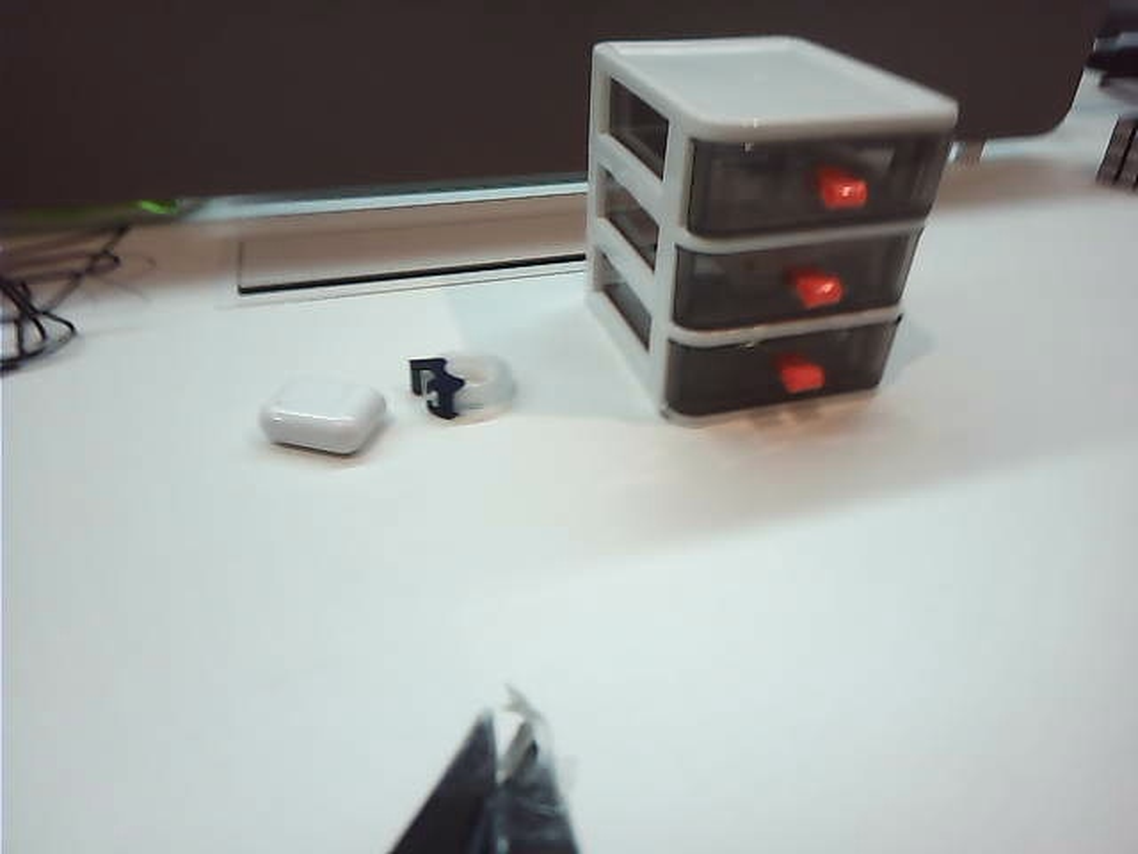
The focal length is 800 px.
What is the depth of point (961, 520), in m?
0.37
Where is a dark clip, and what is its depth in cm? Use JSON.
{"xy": [432, 383], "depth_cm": 42.6}
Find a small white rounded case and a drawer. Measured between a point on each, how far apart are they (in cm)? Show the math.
Small white rounded case: at (329, 417), depth ≈ 39.3 cm
Drawer: at (713, 381), depth ≈ 41.6 cm
Gap across the image ≈ 19.2 cm
Depth gap = 41.6 - 39.3 = 2.3 cm
Distance = √(gap across the image² + depth gap²) = √(19.2² + 2.3²) = 19.3 cm
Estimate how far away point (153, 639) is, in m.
0.31
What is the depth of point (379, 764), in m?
0.27
